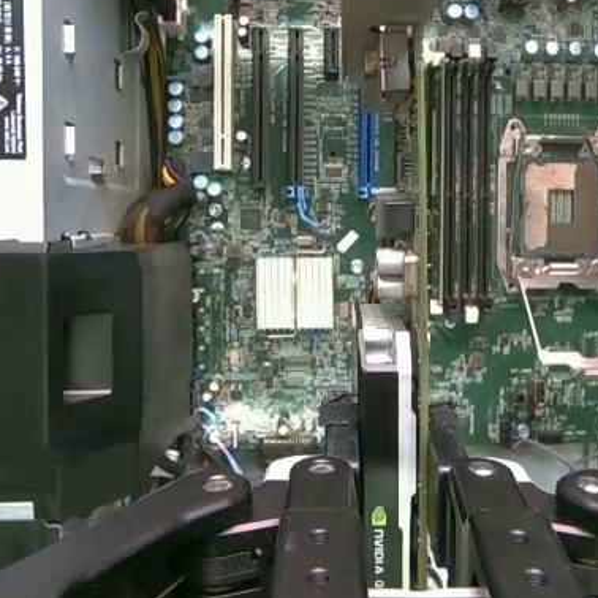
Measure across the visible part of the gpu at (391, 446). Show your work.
Real size ≈ 1.2 cm
Edges: (359, 446), (415, 446)
Apparent size = 415 - 359 = 56 px
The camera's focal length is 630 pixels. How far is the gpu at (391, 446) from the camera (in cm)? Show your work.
Distance = focal length * real size / apparent size = 630 * 1.2 / 56 = 13.5 cm
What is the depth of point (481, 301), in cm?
36.5
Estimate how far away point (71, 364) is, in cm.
22.7
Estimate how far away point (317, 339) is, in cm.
36.5
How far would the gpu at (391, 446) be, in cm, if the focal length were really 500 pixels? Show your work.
Distance = focal length * real size / apparent size = 500 * 1.2 / 56 = 10.7 cm
